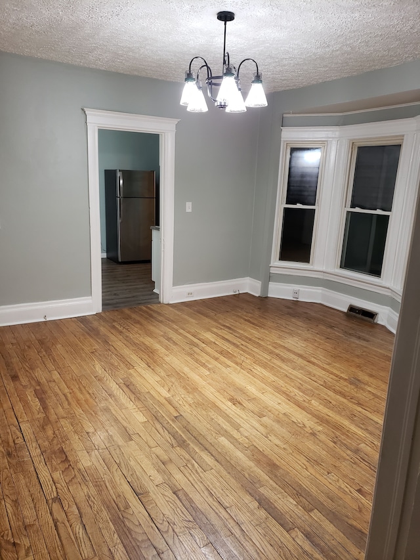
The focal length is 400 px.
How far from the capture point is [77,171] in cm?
429

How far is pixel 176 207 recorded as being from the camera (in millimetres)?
5023

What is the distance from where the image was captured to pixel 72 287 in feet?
14.8

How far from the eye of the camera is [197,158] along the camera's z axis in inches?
198

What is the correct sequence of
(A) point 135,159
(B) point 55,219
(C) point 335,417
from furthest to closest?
(A) point 135,159
(B) point 55,219
(C) point 335,417

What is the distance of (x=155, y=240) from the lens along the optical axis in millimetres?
5633

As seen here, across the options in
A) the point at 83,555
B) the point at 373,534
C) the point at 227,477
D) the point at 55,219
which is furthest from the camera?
the point at 55,219

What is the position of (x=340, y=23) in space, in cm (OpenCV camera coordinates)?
(91, -178, 278)

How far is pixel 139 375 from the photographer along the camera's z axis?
3.30 m

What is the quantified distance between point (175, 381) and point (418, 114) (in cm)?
367

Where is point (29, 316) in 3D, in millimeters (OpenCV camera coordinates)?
(-1953, 390, 4324)

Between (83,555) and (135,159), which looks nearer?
(83,555)

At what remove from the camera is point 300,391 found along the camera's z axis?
3.14 metres

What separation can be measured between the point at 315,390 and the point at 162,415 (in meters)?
1.24

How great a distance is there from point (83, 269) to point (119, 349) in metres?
1.23

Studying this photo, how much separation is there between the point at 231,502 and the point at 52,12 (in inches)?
128

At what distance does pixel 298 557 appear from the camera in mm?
1721

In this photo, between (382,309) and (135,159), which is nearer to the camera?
(382,309)

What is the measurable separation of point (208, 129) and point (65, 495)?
429 cm

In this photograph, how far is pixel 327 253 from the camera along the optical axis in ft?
17.6

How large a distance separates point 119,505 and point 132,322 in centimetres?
266

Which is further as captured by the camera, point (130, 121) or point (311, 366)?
point (130, 121)

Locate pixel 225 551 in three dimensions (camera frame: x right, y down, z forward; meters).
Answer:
(0.07, 1.18, 1.74)
